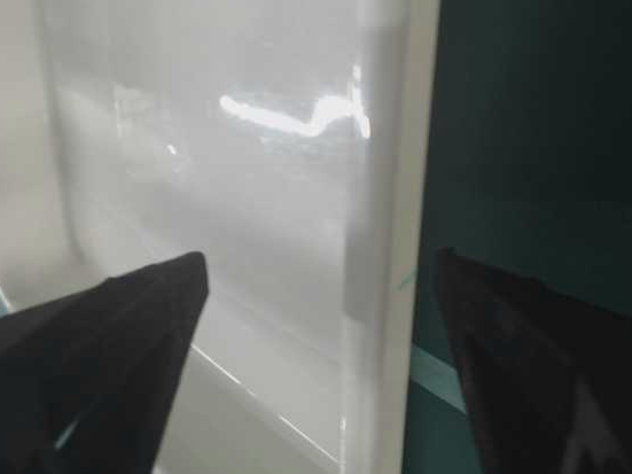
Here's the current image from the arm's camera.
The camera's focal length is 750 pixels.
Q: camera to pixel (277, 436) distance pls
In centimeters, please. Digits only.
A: 26.0
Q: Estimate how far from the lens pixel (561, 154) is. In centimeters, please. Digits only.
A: 14.5
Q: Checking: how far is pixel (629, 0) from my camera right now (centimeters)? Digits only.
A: 12.8
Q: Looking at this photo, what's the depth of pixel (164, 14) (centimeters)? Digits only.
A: 24.8
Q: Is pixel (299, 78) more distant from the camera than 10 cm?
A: Yes.
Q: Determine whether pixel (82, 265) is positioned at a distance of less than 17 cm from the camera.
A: No.
